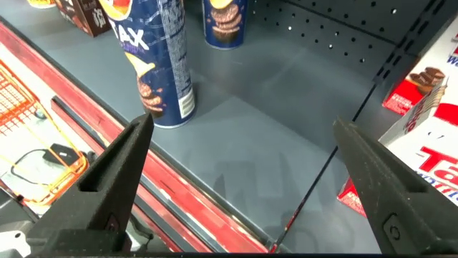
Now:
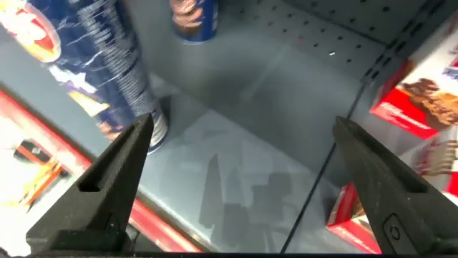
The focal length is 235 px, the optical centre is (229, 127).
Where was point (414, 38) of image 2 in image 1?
[421, 36]
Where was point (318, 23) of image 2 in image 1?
[333, 26]
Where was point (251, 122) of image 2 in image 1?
[269, 108]
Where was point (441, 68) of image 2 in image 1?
[446, 56]
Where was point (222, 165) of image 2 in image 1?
[241, 140]
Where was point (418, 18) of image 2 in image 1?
[423, 18]
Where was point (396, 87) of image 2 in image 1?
[406, 78]
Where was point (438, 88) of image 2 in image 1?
[444, 76]
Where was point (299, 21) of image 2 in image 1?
[316, 25]
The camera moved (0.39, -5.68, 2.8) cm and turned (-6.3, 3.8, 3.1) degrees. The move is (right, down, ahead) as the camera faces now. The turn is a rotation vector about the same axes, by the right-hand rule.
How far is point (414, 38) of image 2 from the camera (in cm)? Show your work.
In image 1: (421, 36)
Lens distortion: small
With the camera's turn undone = (421, 36) rotated by (6.3, -3.8, -3.1) degrees = (399, 0)
Parallax in y = 0 − 38 = -38 px
Pixels from centre = 0 − 127 = -127 px
Depth = (focal length × move down − pixels from centre × move ahead) ÷ parallax = (235 × (-5.68) − (-127) × 2.8) ÷ (-38) = (-1334.8 − (-355.6)) ÷ (-38) = -979.2 ÷ (-38) = 25.8 cm
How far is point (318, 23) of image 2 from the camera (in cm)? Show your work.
In image 1: (333, 26)
Lens distortion: small
With the camera's turn undone = (333, 26) rotated by (6.3, -3.8, -3.1) degrees = (314, -8)
Parallax in y = -8 − 23 = -31 px
Pixels from centre = -8 − 127 = -135 px
Depth = (focal length × move down − pixels from centre × move ahead) ÷ parallax = (235 × (-5.68) − (-135) × 2.8) ÷ (-31) = (-1334.8 − (-378)) ÷ (-31) = -956.8 ÷ (-31) = 30.9 cm
